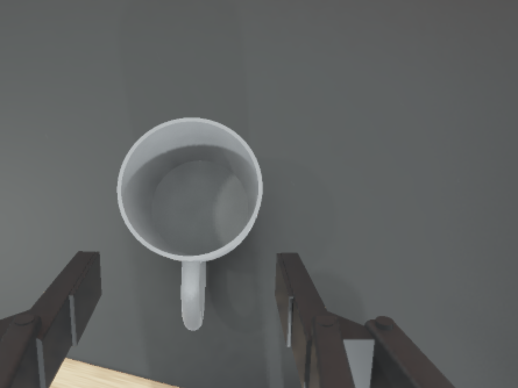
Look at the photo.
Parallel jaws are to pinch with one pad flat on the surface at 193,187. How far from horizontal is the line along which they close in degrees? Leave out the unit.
90

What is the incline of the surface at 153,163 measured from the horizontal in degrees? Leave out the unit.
86

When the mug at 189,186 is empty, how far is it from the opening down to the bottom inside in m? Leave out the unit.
0.071

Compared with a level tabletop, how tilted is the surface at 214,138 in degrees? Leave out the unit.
88

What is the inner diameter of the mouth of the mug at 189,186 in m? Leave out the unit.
0.073

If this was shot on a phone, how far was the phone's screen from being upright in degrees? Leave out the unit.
79

